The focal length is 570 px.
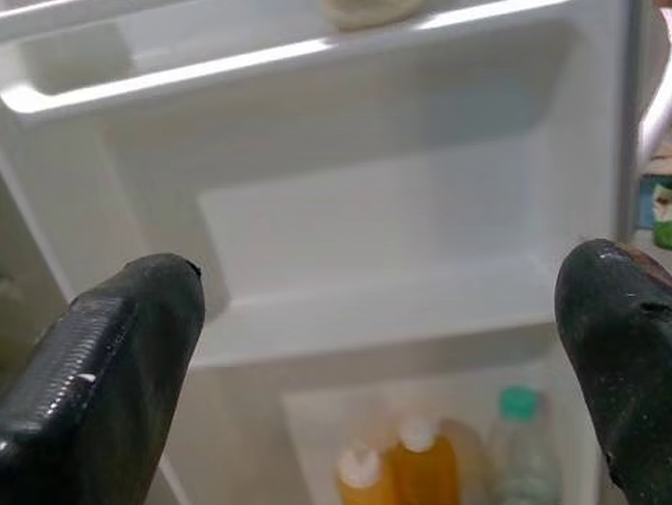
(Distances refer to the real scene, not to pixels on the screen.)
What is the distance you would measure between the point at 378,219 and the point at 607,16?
196 millimetres

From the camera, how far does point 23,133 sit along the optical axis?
0.32 meters

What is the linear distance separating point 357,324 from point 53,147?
0.23m

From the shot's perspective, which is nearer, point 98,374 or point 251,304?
point 98,374

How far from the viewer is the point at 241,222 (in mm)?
424

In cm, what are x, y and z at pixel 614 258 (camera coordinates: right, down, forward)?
(4.3, 0.1, 8.7)

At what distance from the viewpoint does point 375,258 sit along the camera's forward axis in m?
0.43

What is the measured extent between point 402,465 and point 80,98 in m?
0.40

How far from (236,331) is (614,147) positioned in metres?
0.29

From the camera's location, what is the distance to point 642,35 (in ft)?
0.90

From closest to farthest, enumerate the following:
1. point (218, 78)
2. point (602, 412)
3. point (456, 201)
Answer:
point (602, 412) < point (218, 78) < point (456, 201)

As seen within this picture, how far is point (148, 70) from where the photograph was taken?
0.35 metres

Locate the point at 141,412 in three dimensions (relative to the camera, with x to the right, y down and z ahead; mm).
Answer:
(-25, 20, 73)

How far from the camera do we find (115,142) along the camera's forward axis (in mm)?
381

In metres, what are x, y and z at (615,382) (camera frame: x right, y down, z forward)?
(0.039, 0.018, 0.078)

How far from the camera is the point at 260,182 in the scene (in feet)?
1.33

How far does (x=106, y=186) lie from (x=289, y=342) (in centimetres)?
16.6

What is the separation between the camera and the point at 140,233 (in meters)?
0.41

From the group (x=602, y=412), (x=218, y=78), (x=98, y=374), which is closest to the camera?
(x=98, y=374)

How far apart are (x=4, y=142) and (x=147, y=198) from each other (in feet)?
0.35

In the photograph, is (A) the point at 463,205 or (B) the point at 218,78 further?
(A) the point at 463,205

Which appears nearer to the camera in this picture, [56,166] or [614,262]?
[614,262]

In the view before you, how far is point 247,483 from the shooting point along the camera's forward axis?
1.752ft
